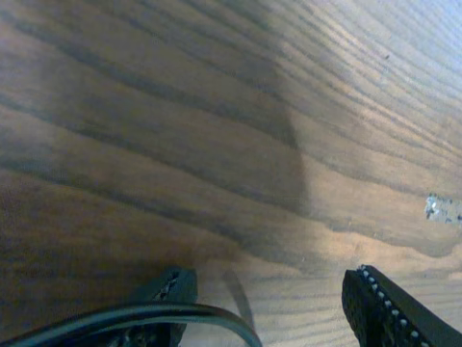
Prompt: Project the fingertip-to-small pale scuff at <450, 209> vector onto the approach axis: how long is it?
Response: 4.3 in

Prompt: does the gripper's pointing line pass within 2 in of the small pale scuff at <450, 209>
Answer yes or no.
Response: no

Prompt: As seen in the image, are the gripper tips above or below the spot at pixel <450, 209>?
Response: below

